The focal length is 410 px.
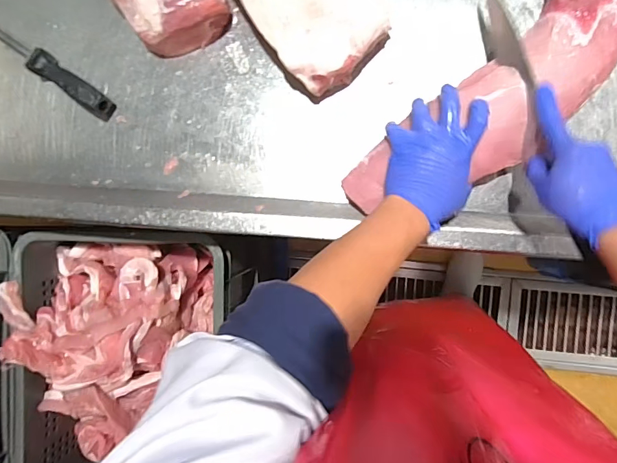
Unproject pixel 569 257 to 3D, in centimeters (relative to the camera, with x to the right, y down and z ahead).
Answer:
(31.3, 3.1, 49.9)

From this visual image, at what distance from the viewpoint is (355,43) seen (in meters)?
0.50

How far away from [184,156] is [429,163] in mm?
327

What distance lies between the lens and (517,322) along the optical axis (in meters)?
1.34

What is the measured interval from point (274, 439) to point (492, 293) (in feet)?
4.09

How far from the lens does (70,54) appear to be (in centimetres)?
58.6

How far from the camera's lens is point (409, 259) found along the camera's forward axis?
1339 mm

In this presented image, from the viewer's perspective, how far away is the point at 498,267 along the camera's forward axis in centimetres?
132.7

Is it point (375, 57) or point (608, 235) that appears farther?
point (375, 57)

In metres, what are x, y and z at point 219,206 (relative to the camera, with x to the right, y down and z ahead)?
(-0.119, -0.034, 0.550)

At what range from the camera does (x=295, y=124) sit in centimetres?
56.1

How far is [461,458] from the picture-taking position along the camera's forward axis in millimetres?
250

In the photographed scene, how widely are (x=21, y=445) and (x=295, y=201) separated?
24.35 inches

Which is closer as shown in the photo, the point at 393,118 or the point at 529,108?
the point at 529,108

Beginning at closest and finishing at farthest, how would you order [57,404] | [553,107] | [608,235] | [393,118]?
[608,235] < [553,107] < [393,118] < [57,404]

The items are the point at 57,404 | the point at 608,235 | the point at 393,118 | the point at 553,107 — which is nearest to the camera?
the point at 608,235

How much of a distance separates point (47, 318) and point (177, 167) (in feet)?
1.22

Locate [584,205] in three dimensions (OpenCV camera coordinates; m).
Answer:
(0.268, -0.025, 0.403)

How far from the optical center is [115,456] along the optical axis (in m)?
0.25

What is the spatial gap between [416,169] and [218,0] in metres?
0.33

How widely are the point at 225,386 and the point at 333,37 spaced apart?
16.26 inches

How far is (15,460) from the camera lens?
675mm

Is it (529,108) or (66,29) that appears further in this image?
(66,29)
